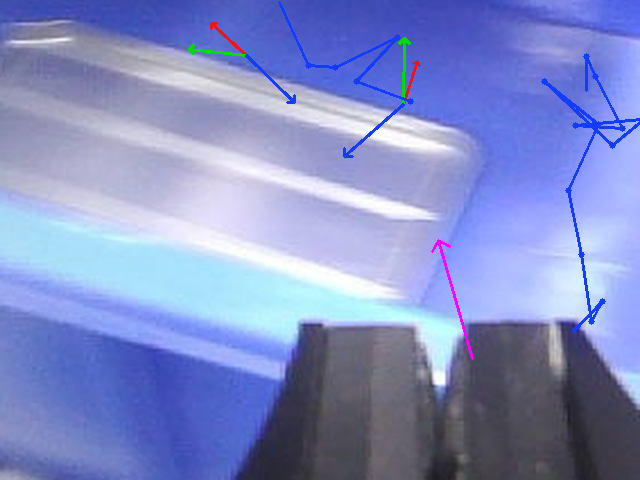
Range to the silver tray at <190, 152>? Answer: 50.7 cm
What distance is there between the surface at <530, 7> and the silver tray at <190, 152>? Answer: 19.1 cm
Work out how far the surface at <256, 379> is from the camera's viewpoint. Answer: 27.3 cm
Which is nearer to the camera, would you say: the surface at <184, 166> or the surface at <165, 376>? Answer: The surface at <165, 376>
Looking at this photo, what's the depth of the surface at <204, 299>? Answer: 25.9 cm
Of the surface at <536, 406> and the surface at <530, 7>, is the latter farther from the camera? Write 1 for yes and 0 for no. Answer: 1
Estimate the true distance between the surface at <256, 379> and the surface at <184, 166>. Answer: 24.2 cm
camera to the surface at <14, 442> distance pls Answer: 38.3 cm
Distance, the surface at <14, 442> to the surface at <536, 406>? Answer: 30.8 cm
